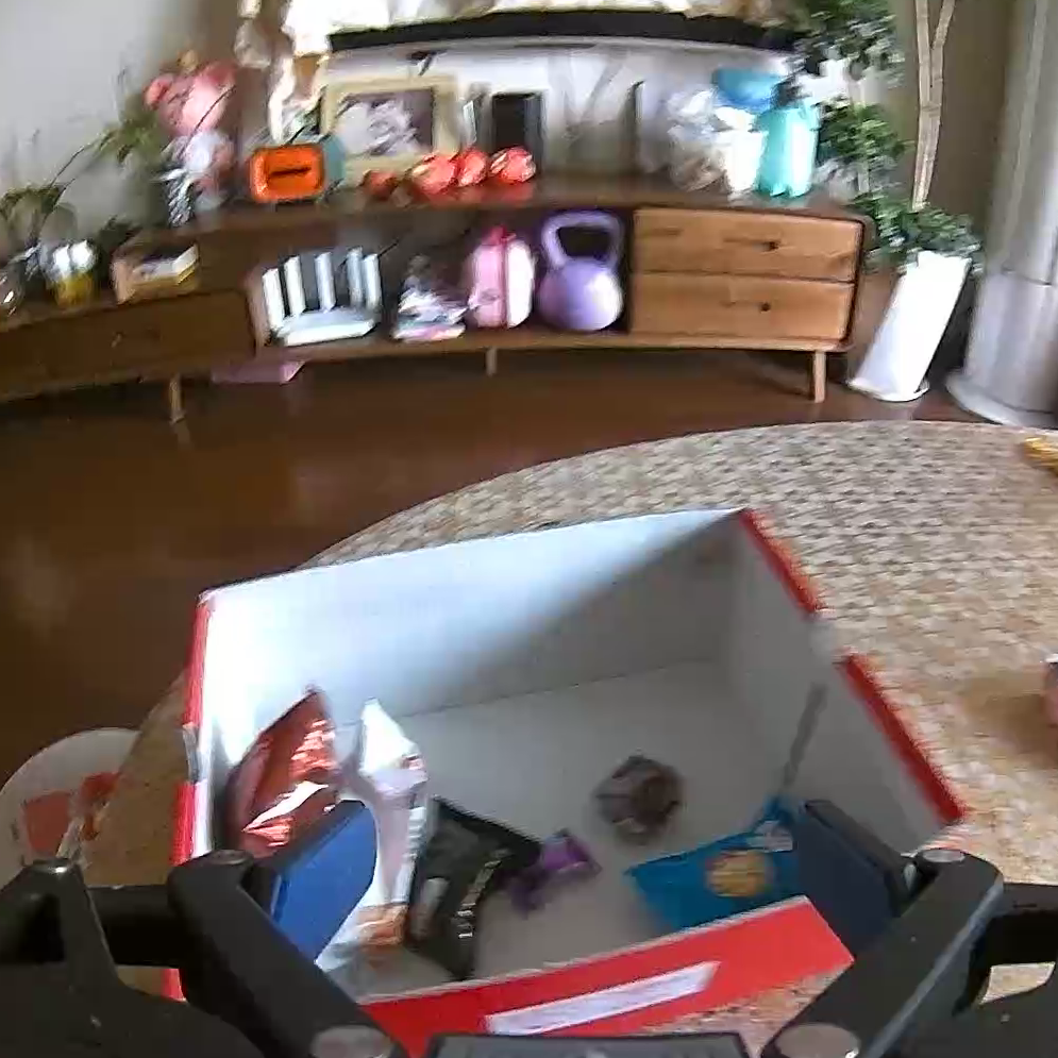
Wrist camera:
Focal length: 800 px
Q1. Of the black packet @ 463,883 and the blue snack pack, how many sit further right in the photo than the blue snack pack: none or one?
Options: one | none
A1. none

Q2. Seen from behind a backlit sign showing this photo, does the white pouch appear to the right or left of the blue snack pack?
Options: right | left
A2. right

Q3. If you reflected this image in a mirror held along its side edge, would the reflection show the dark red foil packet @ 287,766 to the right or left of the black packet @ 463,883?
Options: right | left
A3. right

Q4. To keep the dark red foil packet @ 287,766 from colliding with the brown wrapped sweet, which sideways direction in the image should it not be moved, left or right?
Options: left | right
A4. right

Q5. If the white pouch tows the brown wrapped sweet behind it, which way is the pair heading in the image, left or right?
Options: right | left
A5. left

